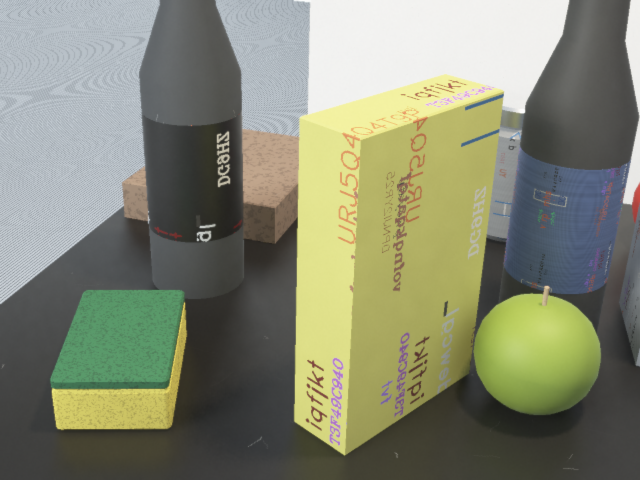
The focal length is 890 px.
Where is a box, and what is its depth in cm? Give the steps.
Location: (390, 252)
Edge pixels: (361, 443), (404, 86)
Size in the image = sqrt((404 - 361)^2 + (443 - 86)^2) = 360 px
Real size ≈ 17.5 cm
Depth = focal length * real size / size in the image = 890 * 17.5 / 360 = 43.3 cm
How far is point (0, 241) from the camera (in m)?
2.400
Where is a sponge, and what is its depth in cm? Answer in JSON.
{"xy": [121, 361], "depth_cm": 44.4}
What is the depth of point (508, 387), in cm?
44.2
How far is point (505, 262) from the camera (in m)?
0.523
